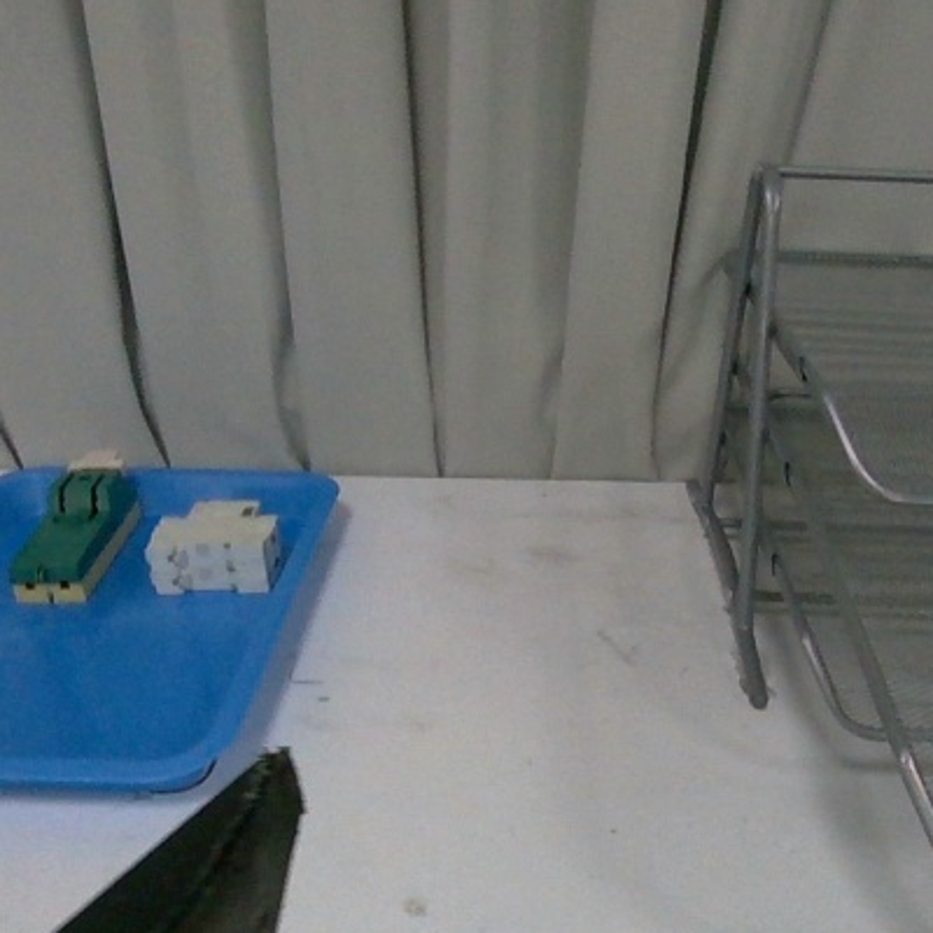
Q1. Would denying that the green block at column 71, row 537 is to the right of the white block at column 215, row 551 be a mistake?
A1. No

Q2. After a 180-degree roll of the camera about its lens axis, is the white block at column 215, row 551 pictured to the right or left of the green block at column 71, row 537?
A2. Left

